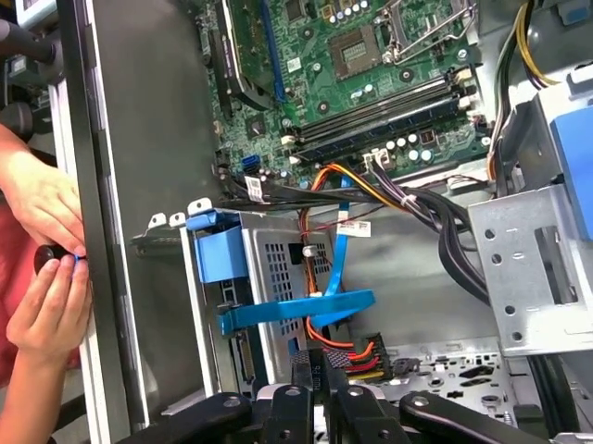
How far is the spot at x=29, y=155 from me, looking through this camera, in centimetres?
The spot at x=29, y=155 sits about 53.1 centimetres away.
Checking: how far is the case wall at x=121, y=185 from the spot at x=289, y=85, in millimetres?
~191 millimetres
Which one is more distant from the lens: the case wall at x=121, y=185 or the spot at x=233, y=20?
It would be the spot at x=233, y=20.
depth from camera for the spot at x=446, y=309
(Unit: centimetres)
About 30.3 centimetres from the camera.
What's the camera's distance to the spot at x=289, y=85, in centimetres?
Roughly 35.3 centimetres.
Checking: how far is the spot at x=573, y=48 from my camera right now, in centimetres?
It's roughly 26.4 centimetres from the lens.
